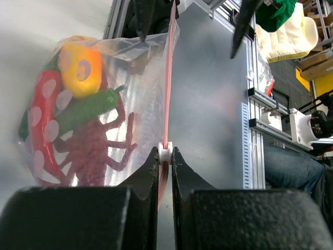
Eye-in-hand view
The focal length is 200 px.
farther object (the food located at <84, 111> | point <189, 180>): the food located at <84, 111>
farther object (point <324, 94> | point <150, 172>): point <324, 94>
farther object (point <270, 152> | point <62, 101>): point <270, 152>
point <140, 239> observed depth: 0.046 m
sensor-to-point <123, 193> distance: 0.035 m
